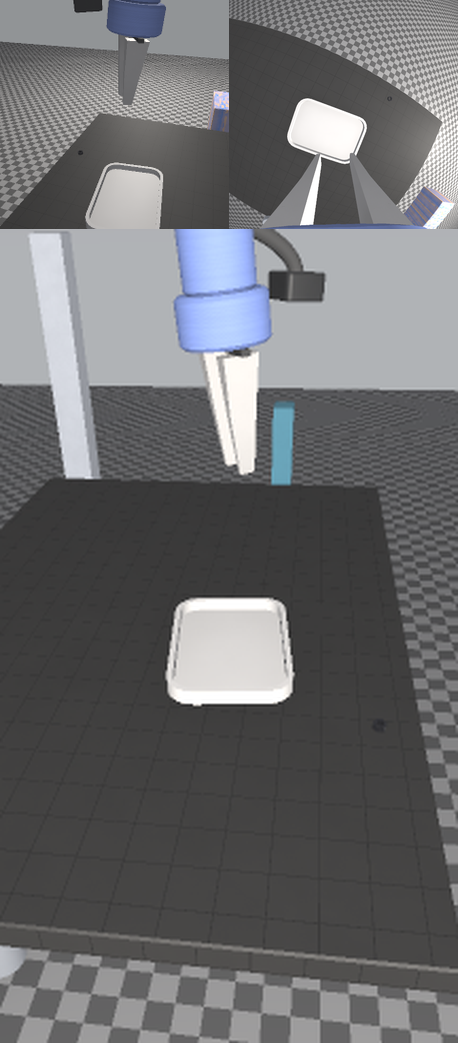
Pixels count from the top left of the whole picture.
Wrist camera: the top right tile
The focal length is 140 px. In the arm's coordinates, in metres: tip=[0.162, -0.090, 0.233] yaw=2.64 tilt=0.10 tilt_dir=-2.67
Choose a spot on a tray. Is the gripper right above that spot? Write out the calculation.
Tray: at (326, 131)
Going straight down, the gripper lands at: (329, 128)
Error right in the picture: about -0.011 m
Error up in the picture: about -0.007 m
Picture right, in the arm's axes = (cos(yaw), sin(yaw)) = (cos(2.64), sin(2.64)) = (-0.877, 0.481)
Picture up, in the arm's axes = (-sin(yaw), cos(yaw)) = (-0.481, -0.877)
Move = error right * picture right + error up * picture up = -0.011 * (-0.877, 0.481) + (-0.007) * (-0.481, -0.877) = (0.013, 0.001) m
Goal = tip + move = (0.162, -0.090) + (0.013, 0.001) = (0.175, -0.089) m
Distance to move = sqrt(0.013^2 + 0.001^2) = 0.013 m
Lined up (within 0.02 m)? 0.013 < 0.02, so yes
